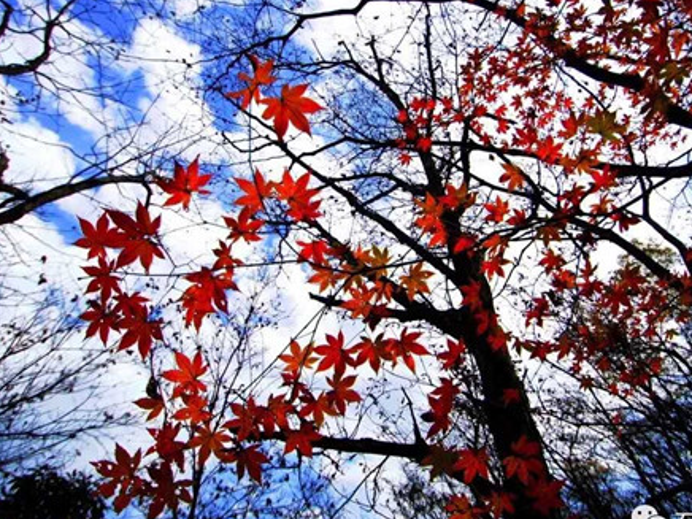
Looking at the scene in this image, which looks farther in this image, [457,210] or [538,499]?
[457,210]

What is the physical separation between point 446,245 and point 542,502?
2.33 m

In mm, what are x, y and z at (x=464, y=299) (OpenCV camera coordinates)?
(1207, 393, 4077)

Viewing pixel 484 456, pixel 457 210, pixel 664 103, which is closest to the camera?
pixel 664 103

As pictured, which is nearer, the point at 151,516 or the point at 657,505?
the point at 657,505

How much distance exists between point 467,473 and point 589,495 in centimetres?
74

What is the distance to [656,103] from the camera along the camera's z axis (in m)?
2.35

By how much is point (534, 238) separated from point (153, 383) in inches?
91.3

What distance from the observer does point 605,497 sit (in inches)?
104

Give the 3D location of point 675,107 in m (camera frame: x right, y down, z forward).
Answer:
(2.37, -1.09, 2.70)

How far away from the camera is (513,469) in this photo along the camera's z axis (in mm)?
2918

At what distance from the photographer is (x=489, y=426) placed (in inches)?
155

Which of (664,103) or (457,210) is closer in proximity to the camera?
(664,103)

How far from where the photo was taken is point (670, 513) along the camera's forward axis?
217cm

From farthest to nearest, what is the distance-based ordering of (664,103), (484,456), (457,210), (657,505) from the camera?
(457,210), (484,456), (664,103), (657,505)

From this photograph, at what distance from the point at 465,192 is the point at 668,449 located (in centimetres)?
204

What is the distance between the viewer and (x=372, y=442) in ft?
12.9

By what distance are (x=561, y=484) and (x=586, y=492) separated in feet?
1.83

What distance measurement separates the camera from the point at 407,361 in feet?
7.39

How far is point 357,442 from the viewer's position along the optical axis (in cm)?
390

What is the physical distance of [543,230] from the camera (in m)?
2.19

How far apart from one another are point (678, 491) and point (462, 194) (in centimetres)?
214

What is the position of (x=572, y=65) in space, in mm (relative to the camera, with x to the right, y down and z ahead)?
(2068, -1762, 3530)
